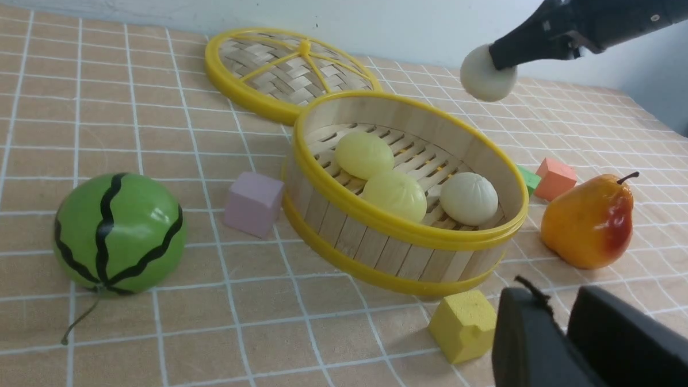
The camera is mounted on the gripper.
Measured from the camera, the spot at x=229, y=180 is 46 centimetres away.
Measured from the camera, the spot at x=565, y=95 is 91 centimetres away.
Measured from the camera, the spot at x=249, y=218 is 41 centimetres away.
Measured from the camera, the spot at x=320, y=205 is 40 centimetres away.
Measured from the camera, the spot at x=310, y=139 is 49 centimetres away.
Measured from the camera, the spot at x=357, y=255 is 40 centimetres away.
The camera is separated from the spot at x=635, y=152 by 79 centimetres.
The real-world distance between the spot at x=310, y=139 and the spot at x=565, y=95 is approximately 61 centimetres.
